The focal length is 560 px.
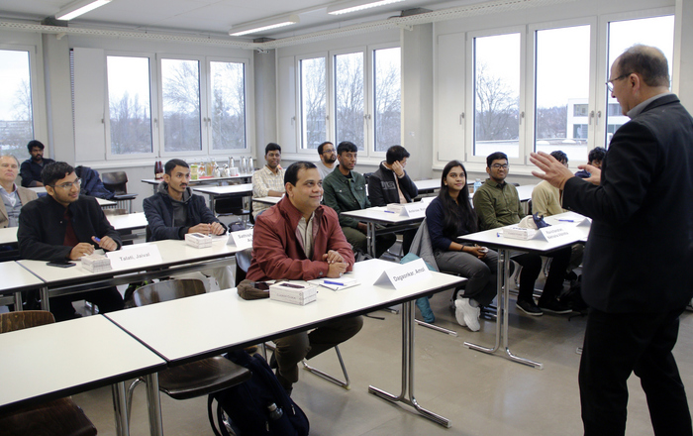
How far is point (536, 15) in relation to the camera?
6895 mm

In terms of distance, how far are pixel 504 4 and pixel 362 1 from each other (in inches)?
64.9

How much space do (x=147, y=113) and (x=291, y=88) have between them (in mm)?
2614

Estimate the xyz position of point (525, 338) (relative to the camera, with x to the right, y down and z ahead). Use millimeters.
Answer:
(1208, 813, 3775)

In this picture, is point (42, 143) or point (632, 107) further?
point (42, 143)

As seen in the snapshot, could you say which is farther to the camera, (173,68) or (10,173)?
(173,68)

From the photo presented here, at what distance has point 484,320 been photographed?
414cm

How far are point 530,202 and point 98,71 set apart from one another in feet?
22.6

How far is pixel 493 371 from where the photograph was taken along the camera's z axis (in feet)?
10.7

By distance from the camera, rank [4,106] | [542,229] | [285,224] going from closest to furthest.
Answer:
[285,224] → [542,229] → [4,106]

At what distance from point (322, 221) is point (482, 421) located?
1.24 metres

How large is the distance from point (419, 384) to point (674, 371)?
4.65 feet

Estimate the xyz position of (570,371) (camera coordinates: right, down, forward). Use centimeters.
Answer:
(130, 89, 324)

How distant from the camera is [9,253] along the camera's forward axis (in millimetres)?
3877

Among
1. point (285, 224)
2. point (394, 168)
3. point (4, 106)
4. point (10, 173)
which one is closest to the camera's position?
point (285, 224)

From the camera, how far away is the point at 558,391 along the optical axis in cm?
296

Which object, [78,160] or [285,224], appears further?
[78,160]

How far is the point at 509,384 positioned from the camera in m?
3.06

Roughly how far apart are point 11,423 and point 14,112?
7825 mm

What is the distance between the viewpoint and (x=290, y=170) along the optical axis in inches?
110

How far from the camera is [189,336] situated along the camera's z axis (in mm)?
1936

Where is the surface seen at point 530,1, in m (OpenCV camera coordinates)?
(2.03, -2.39, 6.17)

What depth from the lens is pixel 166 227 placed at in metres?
3.76
